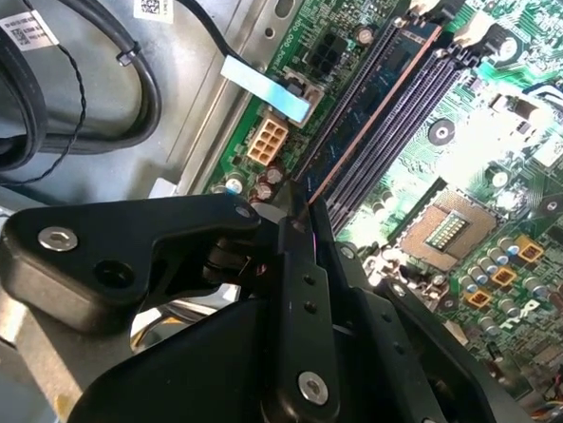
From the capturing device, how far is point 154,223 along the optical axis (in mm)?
86

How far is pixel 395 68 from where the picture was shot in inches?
5.54

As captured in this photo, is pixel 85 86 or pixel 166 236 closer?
pixel 166 236

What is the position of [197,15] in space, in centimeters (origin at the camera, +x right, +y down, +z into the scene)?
(-3.2, -7.5, 14.4)

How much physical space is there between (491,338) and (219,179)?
0.643ft

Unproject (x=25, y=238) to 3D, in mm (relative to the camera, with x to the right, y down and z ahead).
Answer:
(-45, 5, 66)

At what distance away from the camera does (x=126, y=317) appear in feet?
0.222

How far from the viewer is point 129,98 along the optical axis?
171 millimetres

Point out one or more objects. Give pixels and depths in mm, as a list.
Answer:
- ram (363,112): 151 mm

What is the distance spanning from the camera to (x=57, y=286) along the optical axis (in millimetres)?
63

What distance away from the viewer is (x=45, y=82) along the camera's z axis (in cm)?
16.4

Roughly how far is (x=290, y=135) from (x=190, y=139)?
5.0cm

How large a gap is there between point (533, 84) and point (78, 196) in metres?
0.218

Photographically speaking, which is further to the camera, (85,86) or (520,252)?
(520,252)

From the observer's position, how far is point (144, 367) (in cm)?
6.0

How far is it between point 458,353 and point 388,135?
95mm

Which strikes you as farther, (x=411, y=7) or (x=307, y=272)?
(x=411, y=7)

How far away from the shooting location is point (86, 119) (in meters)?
0.174
